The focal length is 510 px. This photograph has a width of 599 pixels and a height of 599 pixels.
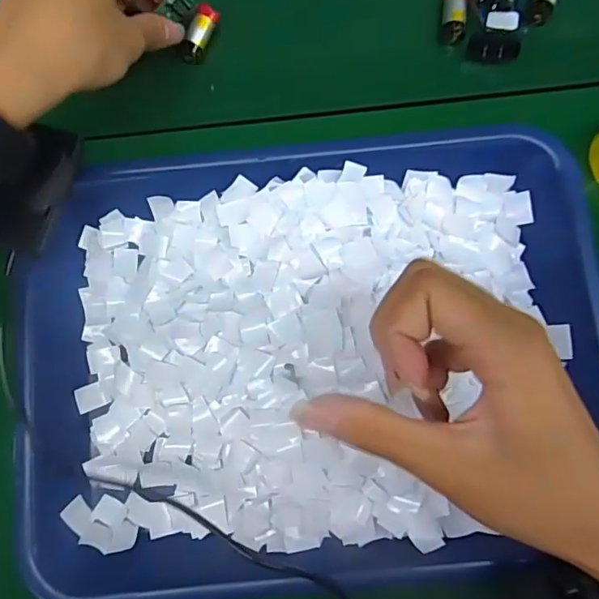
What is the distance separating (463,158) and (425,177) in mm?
25

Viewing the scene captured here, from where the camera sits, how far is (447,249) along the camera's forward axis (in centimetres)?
31.5

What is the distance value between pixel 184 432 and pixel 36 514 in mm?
90

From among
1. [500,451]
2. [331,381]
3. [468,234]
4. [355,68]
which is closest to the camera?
[500,451]

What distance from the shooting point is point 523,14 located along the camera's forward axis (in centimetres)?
35.9

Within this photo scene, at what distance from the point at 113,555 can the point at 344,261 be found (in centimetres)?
21.3

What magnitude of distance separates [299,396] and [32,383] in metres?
0.153

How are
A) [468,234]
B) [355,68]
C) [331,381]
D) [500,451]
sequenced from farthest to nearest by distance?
[355,68] > [468,234] > [331,381] > [500,451]

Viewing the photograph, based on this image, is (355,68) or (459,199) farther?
(355,68)

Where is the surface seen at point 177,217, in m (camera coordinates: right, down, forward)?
(-0.078, -0.052, 0.322)

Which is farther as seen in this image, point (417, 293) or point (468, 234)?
point (468, 234)

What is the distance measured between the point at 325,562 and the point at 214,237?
201 mm

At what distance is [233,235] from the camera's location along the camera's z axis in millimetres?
311

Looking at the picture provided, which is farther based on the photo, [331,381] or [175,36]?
[175,36]

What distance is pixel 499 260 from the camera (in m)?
0.320

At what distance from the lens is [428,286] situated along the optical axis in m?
0.188

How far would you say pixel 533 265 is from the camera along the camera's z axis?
0.322 m

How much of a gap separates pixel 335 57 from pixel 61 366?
1.089 feet

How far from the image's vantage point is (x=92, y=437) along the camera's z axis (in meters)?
0.304

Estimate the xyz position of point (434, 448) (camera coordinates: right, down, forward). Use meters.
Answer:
(0.049, 0.055, 0.189)

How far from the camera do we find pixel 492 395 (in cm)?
17.8

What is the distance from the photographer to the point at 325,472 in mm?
292

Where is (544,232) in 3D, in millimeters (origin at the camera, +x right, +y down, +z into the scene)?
(150, -41, 318)
